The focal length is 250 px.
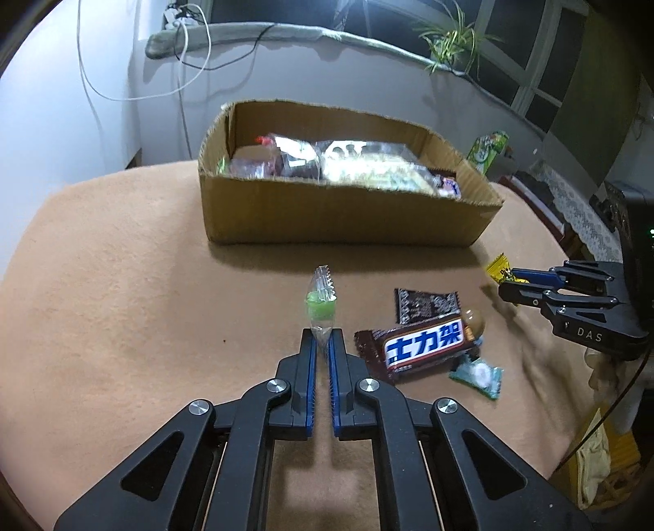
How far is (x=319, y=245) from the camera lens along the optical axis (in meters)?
0.191

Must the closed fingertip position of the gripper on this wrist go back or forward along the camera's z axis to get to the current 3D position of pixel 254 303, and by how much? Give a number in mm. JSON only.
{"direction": "forward", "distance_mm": 20}

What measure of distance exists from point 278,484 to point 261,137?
1.026ft

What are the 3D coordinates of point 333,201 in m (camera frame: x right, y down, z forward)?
(0.007, -0.042, 0.149)

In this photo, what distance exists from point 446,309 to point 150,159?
2.544ft

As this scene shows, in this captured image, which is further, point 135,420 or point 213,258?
point 213,258

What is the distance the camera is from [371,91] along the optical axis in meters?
0.552

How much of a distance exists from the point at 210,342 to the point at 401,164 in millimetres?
224

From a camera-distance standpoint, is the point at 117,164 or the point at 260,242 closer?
the point at 260,242

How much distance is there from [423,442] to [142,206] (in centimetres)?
26.1

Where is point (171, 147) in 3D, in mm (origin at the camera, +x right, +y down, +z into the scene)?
(-417, -341, 542)

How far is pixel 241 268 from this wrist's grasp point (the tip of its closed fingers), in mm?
74

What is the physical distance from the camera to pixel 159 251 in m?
0.159

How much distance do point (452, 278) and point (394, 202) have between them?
9.4 centimetres

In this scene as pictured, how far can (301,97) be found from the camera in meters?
0.538

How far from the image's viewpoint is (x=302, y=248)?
7.30 inches

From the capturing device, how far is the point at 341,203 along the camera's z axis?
0.152 m

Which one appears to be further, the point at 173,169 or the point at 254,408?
the point at 173,169

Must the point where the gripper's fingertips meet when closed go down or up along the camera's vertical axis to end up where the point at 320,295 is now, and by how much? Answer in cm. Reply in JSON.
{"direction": "up", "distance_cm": 2.3}

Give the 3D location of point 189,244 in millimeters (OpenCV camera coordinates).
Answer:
(-99, -20, 168)

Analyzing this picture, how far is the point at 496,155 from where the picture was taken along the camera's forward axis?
66.8cm

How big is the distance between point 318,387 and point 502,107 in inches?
41.98

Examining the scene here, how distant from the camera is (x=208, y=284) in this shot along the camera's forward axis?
0.497ft

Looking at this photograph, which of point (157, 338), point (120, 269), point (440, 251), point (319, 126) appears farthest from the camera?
point (319, 126)

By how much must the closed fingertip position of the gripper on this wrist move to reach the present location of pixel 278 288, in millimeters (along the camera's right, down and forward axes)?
(-28, -23, 30)

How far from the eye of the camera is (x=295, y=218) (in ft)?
0.521

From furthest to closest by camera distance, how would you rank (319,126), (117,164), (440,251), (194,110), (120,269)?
(194,110), (117,164), (319,126), (440,251), (120,269)
